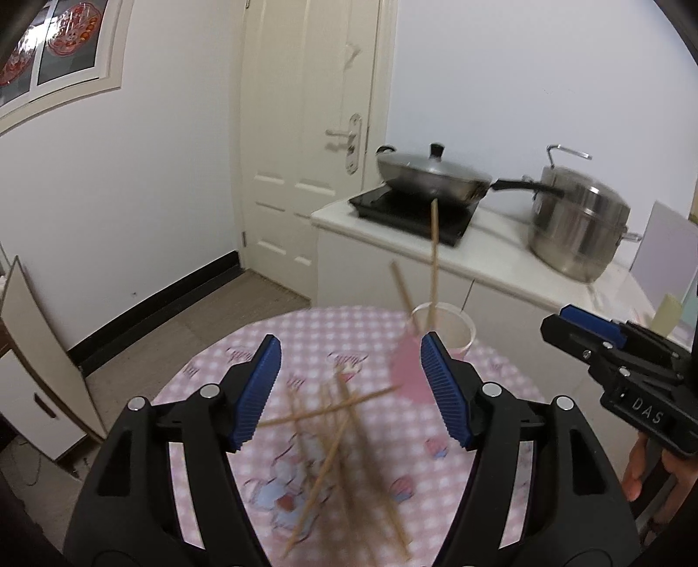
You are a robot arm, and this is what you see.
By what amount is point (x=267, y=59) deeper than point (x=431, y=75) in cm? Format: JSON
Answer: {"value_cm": 26.3}
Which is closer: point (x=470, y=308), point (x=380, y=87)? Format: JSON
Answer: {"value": "point (x=470, y=308)"}
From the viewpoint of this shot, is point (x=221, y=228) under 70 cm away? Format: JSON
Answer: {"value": false}
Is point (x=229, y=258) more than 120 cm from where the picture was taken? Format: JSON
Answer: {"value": true}
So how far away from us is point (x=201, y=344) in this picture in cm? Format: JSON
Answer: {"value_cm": 120.8}
